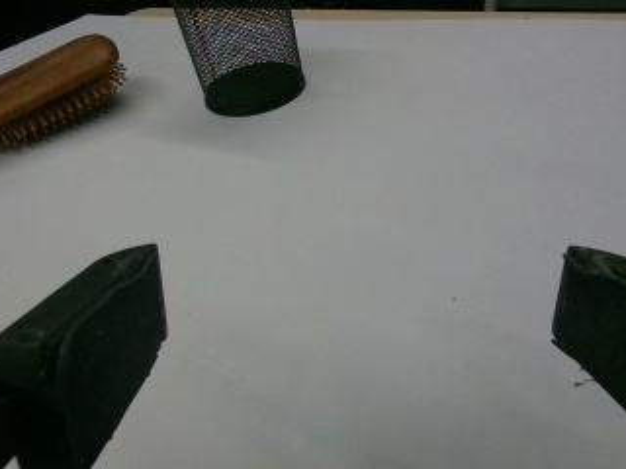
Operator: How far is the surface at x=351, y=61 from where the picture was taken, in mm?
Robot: 363 mm
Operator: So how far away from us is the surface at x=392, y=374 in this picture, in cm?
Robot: 15.5 cm
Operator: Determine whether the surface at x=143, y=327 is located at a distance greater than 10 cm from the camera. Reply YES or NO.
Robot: NO
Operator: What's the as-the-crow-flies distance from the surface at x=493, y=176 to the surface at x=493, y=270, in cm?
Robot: 6.7 cm
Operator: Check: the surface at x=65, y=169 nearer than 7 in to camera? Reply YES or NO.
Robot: NO
